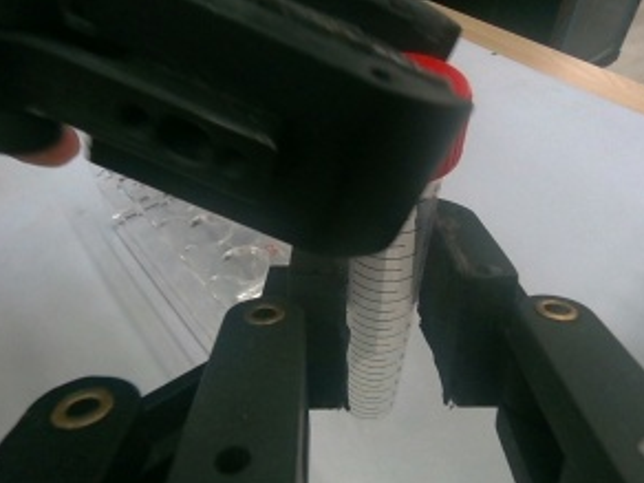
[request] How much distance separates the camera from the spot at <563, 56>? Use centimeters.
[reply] About 49.8 cm.
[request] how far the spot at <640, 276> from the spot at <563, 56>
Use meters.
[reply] About 0.335 m.
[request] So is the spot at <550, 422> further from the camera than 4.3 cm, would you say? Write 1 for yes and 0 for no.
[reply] 1
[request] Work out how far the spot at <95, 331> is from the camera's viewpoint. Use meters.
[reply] About 0.238 m.
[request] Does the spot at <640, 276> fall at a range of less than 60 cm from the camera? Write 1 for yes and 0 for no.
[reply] 1
